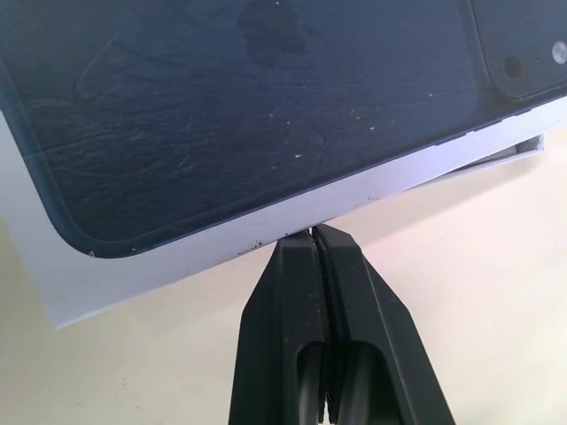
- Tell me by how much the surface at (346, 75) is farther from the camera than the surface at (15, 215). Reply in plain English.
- Estimated 2.2cm.
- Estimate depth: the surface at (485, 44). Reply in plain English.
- The depth is 11.2cm.
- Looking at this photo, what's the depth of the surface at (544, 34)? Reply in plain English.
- I'd say 12.0cm.
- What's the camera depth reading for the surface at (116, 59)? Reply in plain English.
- Maybe 7.8cm.
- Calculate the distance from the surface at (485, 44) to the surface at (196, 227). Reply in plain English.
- They're about 10.8cm apart.
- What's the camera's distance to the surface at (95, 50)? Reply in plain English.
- Roughly 7.7cm from the viewpoint.
